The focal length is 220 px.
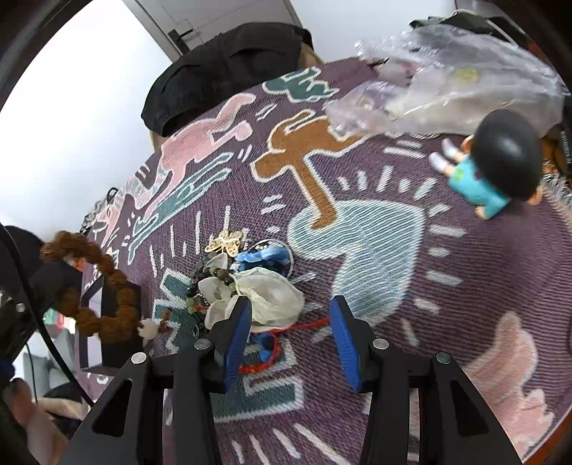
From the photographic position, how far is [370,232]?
16.2cm

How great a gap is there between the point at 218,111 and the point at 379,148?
0.929 ft

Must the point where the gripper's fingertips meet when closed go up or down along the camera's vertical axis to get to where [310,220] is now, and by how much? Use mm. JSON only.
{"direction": "up", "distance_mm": 58}

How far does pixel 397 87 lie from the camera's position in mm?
179

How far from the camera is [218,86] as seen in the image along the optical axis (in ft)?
1.421

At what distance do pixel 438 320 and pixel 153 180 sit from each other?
1.560ft

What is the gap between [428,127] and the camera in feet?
0.442

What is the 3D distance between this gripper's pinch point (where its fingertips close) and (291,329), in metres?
0.034

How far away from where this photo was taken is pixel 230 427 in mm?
130

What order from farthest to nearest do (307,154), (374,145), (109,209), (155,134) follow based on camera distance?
(155,134), (109,209), (307,154), (374,145)

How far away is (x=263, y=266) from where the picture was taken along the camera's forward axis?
0.164 meters

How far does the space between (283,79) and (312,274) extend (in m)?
0.342

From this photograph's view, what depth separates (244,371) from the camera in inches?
5.86

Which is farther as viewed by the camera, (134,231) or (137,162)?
(137,162)

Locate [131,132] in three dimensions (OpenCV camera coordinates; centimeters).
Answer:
(-115.7, -83.3, 113.7)

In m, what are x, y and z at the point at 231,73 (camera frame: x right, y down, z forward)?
(-0.142, -0.423, 0.403)

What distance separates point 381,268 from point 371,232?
0.029 metres

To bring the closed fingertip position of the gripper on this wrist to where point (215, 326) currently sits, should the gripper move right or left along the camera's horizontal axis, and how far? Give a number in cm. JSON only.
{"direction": "left", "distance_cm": 3.4}

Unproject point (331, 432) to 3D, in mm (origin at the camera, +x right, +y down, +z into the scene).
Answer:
(28, 126, 108)

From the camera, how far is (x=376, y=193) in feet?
0.571

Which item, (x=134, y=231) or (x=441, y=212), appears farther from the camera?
(x=134, y=231)

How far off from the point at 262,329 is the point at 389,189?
6.00 inches

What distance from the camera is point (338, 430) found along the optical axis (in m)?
0.107

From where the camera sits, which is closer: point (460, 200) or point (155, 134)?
point (460, 200)

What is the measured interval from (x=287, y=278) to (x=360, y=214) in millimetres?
78

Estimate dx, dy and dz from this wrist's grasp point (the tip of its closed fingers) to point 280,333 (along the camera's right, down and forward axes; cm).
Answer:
(-0.8, 2.9, 2.6)

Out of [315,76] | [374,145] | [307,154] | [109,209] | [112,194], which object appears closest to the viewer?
[374,145]
